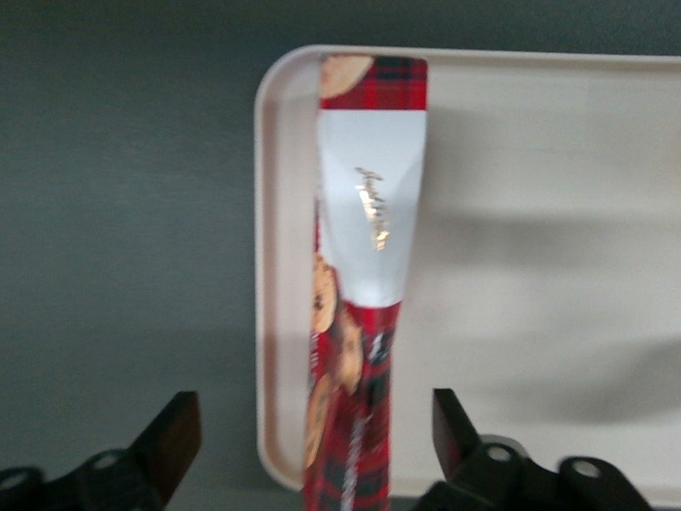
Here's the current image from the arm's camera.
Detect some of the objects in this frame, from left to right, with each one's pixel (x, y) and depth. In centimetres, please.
- red plaid cookie package: [371, 117]; 15.0 cm
- white plastic tray: [544, 284]; 24.7 cm

